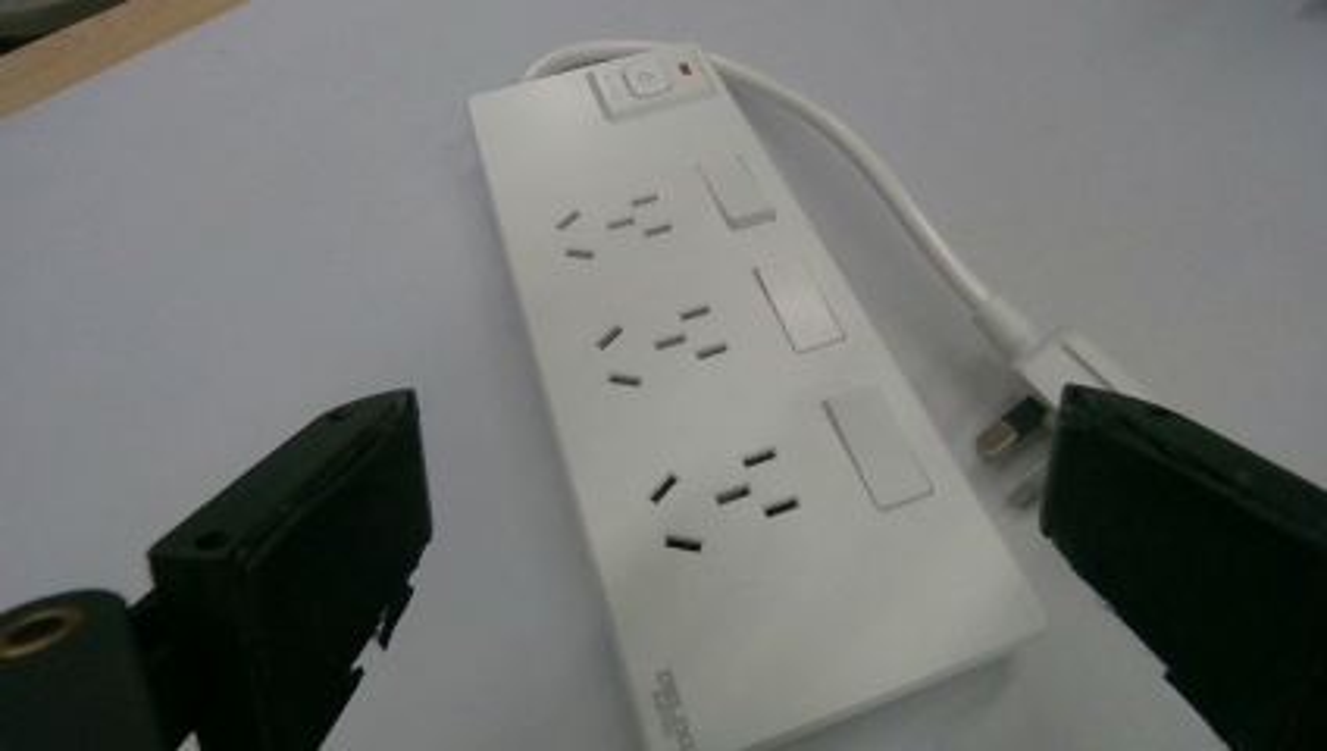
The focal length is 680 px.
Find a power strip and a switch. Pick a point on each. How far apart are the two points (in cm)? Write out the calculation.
Power strip: at (812, 580), depth ≈ 14.4 cm
Switch: at (740, 195), depth ≈ 19.9 cm
Offset across the image ≈ 9.7 cm
Depth offset = 19.9 − 14.4 = 5.5 cm
Straight-line distance = √(offset across the image² + depth offset²) = √(9.7² + 5.5²) = 11.2 cm
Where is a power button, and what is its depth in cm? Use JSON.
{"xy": [646, 76], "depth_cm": 22.9}
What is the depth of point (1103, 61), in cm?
26.4
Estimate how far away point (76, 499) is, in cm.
18.8
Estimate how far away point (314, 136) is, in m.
0.262
